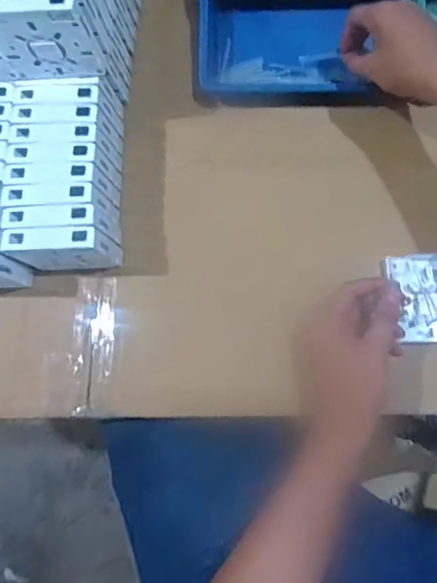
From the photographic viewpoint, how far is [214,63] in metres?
0.566

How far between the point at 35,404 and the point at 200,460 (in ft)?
0.613

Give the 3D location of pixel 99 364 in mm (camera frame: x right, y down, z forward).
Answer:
(-117, 68, 557)

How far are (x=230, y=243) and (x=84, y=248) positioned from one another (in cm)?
15.5

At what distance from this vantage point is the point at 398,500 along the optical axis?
0.573m

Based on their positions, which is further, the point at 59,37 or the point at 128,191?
the point at 128,191

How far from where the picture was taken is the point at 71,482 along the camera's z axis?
50.94 inches

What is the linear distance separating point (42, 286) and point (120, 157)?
16.2 centimetres

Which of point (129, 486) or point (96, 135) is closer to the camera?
point (96, 135)

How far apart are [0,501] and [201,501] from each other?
981 millimetres

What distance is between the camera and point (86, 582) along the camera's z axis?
1.264 m

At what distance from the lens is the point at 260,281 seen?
0.553 metres

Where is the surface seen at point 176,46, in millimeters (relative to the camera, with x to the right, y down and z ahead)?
(-53, -301, 596)

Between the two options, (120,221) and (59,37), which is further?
(120,221)

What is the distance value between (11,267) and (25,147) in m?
0.119

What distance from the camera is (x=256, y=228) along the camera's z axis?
56.5 centimetres

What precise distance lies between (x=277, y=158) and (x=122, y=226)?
0.626ft

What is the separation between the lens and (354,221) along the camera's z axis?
1.778 ft

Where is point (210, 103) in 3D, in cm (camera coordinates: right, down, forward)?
(-1.0, -22.3, 58.3)

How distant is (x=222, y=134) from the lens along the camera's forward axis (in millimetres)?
581

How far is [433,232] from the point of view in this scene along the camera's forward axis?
54.9cm
